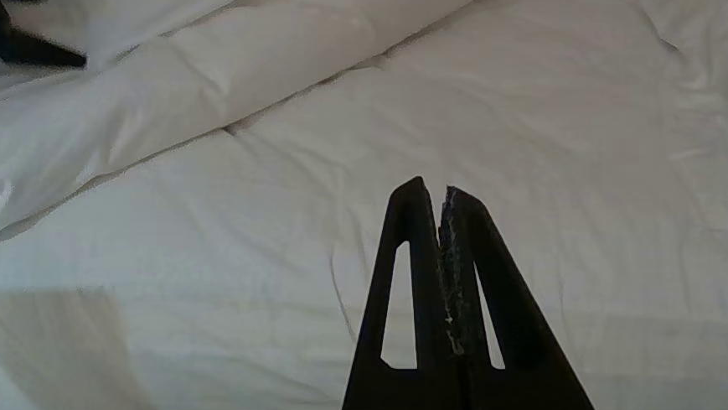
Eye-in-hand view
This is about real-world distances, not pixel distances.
Measure the straight-line distance from the point at (82,167) to the point at (74,219). 43 mm
Give the depth of the point at (180,142) relative to the camera. 503 mm
At what distance from the camera does the point at (74,219) appear? 454 mm
I want to know how far the point at (180,142) is from the point at (50,229). 127 mm
Give me the range from the camera to the point at (210,193). 463 mm
What's the z-distance of the point at (50,229) from the camera? 451 mm
What is the distance between the camera and the point at (651,96)? 527 mm
Give the depth of the point at (82,167) relative to the camera. 458 mm
